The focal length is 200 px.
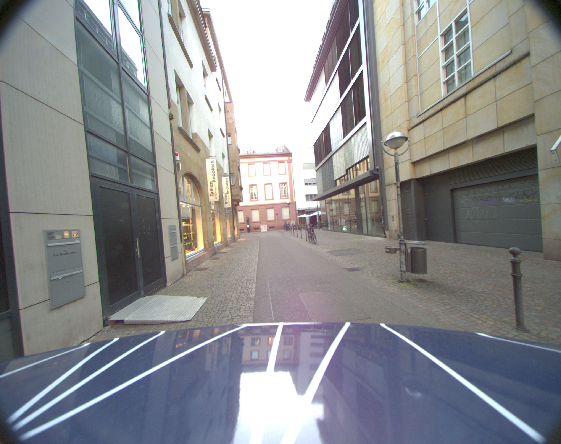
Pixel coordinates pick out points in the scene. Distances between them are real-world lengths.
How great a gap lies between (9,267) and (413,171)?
12156mm

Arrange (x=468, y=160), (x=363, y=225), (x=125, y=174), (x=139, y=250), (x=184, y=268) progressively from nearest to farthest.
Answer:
(x=139, y=250) → (x=125, y=174) → (x=184, y=268) → (x=468, y=160) → (x=363, y=225)

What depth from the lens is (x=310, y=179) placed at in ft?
118

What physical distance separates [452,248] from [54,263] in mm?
11374

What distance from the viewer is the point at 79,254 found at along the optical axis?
9.15 ft

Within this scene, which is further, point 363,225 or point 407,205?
point 363,225

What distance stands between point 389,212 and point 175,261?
10984mm

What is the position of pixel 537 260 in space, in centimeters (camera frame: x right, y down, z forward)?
(726, 102, 559)

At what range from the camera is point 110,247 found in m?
3.46

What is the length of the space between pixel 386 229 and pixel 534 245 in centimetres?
581

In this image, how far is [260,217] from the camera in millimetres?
35266

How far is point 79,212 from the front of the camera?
2.83 meters

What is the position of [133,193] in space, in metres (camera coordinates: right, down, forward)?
(-3.13, -0.64, 4.15)

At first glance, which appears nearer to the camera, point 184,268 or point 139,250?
point 139,250

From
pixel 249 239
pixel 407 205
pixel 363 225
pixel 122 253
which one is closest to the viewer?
pixel 122 253

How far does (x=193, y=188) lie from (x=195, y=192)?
0.49 metres

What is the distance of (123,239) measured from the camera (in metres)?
3.68

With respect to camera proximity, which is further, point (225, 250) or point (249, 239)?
point (249, 239)

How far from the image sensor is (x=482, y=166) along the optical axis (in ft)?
22.9

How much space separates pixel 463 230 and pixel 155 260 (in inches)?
430

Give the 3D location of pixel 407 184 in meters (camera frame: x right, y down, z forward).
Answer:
(6.57, -2.07, 10.32)

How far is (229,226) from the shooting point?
1710 cm

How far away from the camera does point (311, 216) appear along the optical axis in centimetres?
3986
